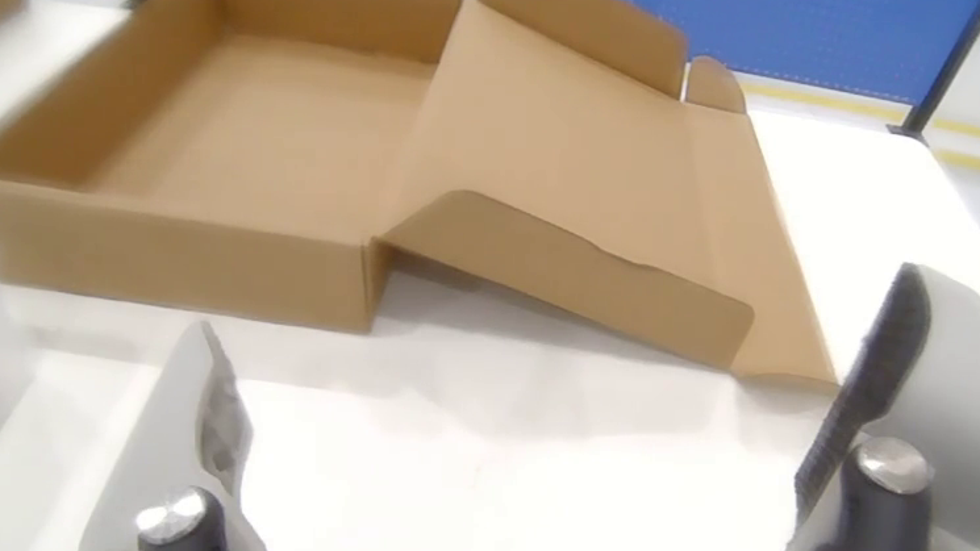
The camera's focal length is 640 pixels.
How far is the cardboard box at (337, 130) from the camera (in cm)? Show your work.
Actual size: about 48.9 cm
Edges: (43, 97), (767, 180)
Apparent size = sqrt((767 - 43)^2 + (180 - 97)^2) = 729 px
Distance = focal length * actual size / apparent size = 640 * 48.9 / 729 = 42.9 cm
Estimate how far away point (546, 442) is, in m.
0.313
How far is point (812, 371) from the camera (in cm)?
36.3
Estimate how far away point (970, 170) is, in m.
2.360
